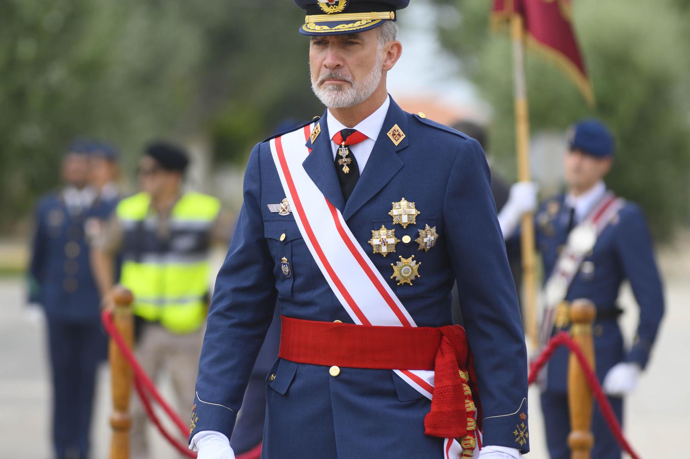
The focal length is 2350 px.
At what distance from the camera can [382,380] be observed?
6.21m

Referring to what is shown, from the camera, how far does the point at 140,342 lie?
14.2 metres

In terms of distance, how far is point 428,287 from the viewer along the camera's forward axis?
631 cm

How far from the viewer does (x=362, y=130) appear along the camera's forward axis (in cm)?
654

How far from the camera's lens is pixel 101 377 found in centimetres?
2523

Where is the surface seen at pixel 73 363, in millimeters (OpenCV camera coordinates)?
(-1979, 982, 17128)

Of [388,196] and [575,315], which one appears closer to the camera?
[388,196]

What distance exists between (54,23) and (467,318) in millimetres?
49938

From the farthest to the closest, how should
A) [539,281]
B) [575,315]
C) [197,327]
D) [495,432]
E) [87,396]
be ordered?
[539,281], [87,396], [197,327], [575,315], [495,432]

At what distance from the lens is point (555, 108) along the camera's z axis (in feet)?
181

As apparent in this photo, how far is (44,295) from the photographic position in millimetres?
17301

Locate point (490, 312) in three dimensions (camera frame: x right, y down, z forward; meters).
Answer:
(0.39, 0.22, 6.23)

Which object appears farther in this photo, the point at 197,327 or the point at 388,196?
the point at 197,327

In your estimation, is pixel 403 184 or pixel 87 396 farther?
pixel 87 396

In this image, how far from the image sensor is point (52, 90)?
54395 millimetres

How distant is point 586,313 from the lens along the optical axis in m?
10.2

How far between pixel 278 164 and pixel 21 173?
4929cm

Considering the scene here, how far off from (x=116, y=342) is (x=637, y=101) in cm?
4431

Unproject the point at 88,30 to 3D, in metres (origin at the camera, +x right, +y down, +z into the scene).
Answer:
(-6.21, -4.80, 56.78)

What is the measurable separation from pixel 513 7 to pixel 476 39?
49.8 meters

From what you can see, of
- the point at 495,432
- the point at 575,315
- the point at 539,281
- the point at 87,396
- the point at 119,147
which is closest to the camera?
the point at 495,432

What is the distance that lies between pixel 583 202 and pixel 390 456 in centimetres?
601

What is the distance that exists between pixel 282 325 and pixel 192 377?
7603mm
